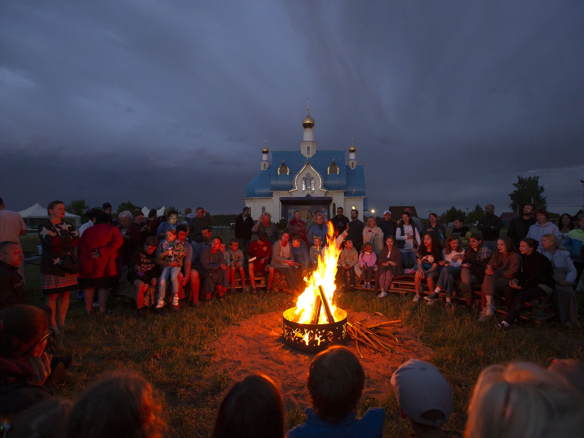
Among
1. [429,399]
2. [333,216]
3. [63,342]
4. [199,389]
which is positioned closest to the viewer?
[429,399]

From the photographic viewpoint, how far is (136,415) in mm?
1358

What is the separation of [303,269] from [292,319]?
306 centimetres

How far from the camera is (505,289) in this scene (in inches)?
228

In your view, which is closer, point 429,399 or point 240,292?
point 429,399

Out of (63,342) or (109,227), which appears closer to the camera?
(63,342)

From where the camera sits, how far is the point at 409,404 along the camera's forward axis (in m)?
1.97

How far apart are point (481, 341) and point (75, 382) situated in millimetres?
5591

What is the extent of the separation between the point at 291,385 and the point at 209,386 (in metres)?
1.00

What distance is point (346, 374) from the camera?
191 cm

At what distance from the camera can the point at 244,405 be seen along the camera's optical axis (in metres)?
1.55

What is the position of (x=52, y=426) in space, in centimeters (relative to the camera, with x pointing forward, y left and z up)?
(134, 96, -83)

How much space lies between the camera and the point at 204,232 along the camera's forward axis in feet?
26.9

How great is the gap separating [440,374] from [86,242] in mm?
6587

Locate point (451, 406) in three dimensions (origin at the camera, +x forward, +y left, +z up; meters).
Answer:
(1.87, -0.94, -1.10)

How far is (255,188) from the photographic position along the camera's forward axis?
33.3 meters

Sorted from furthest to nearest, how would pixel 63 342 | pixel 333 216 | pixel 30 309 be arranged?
pixel 333 216
pixel 63 342
pixel 30 309

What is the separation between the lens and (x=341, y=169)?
32796 millimetres

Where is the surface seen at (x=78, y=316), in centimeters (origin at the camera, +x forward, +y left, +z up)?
(650, 415, -191)

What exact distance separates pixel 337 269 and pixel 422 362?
258 inches

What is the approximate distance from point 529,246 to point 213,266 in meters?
6.41

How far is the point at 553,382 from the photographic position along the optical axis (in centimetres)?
98

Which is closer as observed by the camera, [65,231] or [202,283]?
[65,231]
